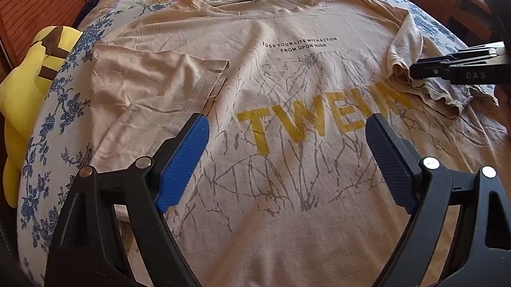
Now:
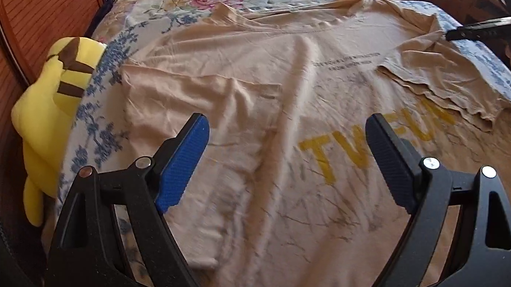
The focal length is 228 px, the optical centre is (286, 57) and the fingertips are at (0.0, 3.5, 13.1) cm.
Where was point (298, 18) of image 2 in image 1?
[259, 6]
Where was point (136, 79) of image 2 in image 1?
[104, 55]
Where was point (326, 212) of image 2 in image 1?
[255, 183]
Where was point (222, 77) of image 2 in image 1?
[177, 53]
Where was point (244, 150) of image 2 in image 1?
[183, 116]
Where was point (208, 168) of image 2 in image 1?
[149, 130]
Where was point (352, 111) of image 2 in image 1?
[297, 88]
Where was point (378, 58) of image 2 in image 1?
[335, 42]
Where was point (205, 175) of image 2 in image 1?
[145, 135]
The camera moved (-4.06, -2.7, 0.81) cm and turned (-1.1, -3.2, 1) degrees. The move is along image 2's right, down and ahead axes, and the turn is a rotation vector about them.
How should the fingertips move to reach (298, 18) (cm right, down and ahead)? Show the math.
In image 1: (259, 6)
Lens distortion: small
Without the rotation = (259, 6) rotated by (1.1, 3.2, -1) degrees = (271, 2)
Disparity in x = 271 − 298 = -27 px
Pixels from centre = 271 − 286 = -15 px
Depth = (focal length × move right − pixels from centre × move ahead) / disparity = (228 × (-4.06) − (-15) × 0.81) / (-27) = (-925.68 − (-12.15)) / (-27) = -913.53 / (-27) = 33.8 cm
Right of the camera = (x − centre x) × depth / focal length = (298 − 286) × 33.8 / 228 = 1.8 cm
Down from the camera = (y − centre y) × depth / focal length = (18 − 57) × 33.8 / 228 = -5.8 cm
Offset = (right, down, depth) − fingertips = (1.8, -5.8, 33.8) − (0.0, 3.5, 13.1) = (1.8, -9.3, 20.7) cm
Between the fingers? no
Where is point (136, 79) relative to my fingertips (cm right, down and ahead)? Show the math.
In image 1: (104, 55)
Lens distortion: too large to triangulate
Depth ≈ 21.0 cm
Right of the camera ≈ -16.4 cm
Down from the camera ≈ 2.4 cm
Offset = (right, down, depth) − fingertips = (-16.4, 2.4, 21.0) − (0.0, 3.5, 13.1) = (-16.4, -1.1, 7.9) cm
Between the fingers? no
